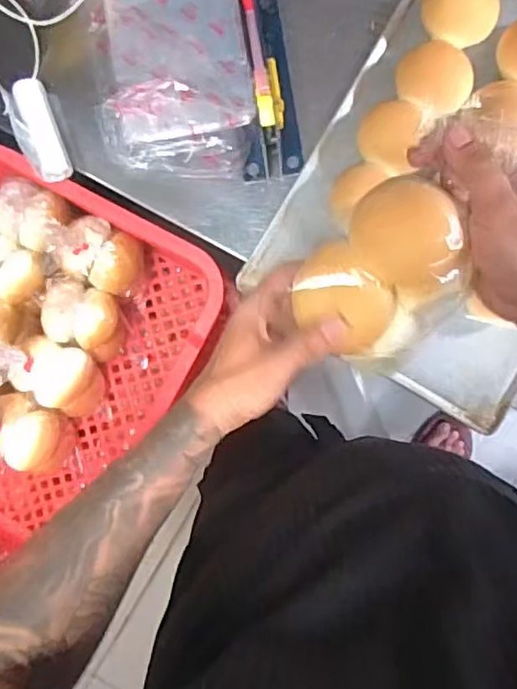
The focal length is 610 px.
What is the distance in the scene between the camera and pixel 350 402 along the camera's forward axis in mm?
1416

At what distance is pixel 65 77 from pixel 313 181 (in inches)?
12.70

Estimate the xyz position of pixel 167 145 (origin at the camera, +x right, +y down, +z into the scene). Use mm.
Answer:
(-102, -224, 681)

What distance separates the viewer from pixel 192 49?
27.24 inches

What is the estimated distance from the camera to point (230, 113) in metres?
0.685

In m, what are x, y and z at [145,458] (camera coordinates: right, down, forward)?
(-0.081, 0.081, 0.441)

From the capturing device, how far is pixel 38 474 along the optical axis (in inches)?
35.93

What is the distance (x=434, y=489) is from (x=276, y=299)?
177mm

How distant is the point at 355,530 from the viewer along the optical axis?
36.1cm

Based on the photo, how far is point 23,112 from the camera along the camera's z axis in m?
0.671

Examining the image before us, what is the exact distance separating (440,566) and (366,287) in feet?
0.577

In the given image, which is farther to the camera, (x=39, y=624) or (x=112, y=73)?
(x=112, y=73)

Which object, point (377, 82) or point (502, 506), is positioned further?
point (377, 82)

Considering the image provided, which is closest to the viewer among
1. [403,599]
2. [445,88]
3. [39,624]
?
[403,599]

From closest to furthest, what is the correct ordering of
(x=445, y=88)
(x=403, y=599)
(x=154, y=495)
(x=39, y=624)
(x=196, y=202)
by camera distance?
1. (x=403, y=599)
2. (x=39, y=624)
3. (x=154, y=495)
4. (x=445, y=88)
5. (x=196, y=202)

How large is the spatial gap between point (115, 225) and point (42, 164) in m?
0.130

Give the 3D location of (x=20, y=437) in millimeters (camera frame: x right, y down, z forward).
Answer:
(-305, 118, 783)

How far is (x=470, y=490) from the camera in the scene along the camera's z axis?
1.297ft

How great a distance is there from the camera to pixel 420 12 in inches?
26.58

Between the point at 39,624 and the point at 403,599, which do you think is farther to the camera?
the point at 39,624

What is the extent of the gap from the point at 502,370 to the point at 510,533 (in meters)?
0.339

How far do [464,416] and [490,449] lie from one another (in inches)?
30.04

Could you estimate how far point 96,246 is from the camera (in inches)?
29.86
